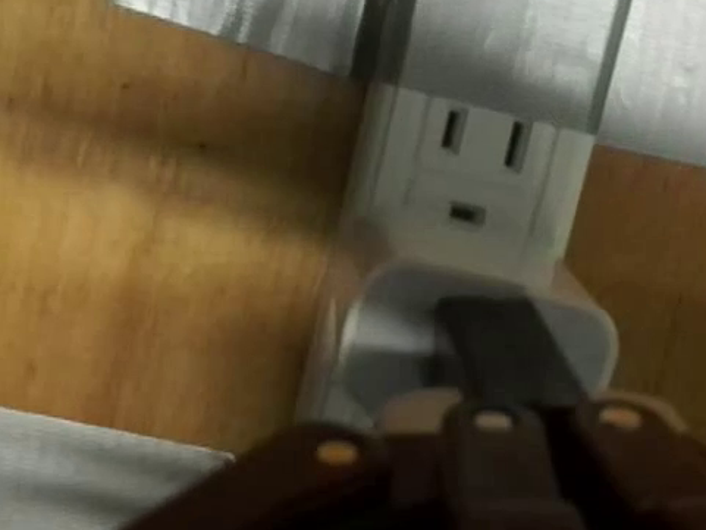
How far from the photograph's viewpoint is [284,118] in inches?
9.29

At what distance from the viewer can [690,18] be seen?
0.784 ft

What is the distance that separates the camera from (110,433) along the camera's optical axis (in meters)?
0.24

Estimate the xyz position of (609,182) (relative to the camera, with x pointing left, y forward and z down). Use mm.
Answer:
(-57, 242, -18)

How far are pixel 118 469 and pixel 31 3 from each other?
103mm

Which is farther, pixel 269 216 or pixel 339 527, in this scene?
pixel 269 216

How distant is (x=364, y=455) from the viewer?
116 mm

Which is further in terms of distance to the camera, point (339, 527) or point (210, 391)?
point (210, 391)

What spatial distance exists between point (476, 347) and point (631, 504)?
1.99 inches

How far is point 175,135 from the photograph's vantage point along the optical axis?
0.23 m

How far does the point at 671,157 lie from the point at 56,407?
0.485ft

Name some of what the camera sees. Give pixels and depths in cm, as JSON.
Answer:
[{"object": "brick", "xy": [392, 334], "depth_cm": 17.7}]

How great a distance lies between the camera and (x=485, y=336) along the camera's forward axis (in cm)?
15.7

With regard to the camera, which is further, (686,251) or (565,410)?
(686,251)

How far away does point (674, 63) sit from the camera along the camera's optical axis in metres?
0.24

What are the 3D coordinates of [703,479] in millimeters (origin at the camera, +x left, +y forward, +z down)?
(-36, 110, 22)

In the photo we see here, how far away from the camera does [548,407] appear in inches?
5.21
